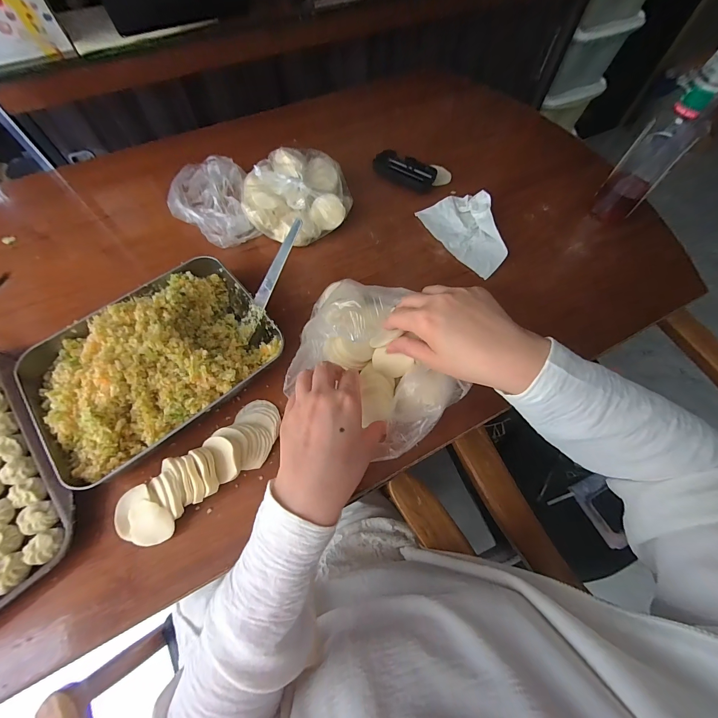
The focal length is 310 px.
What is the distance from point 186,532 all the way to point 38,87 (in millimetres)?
829

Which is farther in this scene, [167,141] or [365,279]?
[167,141]

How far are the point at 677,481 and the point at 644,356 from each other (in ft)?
5.14

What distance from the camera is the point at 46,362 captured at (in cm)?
37.0

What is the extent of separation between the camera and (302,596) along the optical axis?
241 mm

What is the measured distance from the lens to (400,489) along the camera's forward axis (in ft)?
1.57

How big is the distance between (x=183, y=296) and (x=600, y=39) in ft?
5.24

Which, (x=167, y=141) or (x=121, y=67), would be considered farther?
(x=167, y=141)

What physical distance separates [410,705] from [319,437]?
18.6cm

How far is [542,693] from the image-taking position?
0.20 meters

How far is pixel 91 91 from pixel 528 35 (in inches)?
46.71

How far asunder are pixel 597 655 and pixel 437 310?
0.26 meters

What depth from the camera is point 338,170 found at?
0.51 metres

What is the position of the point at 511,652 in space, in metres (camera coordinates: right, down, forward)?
(0.109, 0.210, 0.224)

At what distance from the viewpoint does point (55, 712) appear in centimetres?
37.9

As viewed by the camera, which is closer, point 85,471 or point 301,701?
point 301,701

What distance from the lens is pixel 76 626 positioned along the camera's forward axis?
292 mm

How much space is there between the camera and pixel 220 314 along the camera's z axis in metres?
0.43

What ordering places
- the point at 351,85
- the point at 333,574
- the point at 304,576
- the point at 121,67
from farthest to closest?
the point at 351,85
the point at 121,67
the point at 333,574
the point at 304,576

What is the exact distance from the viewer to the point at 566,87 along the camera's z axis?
1185 mm

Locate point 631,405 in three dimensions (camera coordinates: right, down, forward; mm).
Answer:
(223, 38, 257)

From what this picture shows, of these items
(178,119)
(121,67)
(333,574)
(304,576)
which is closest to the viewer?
(304,576)

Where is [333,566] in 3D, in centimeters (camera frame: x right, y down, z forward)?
(-3.9, 31.1, 47.1)
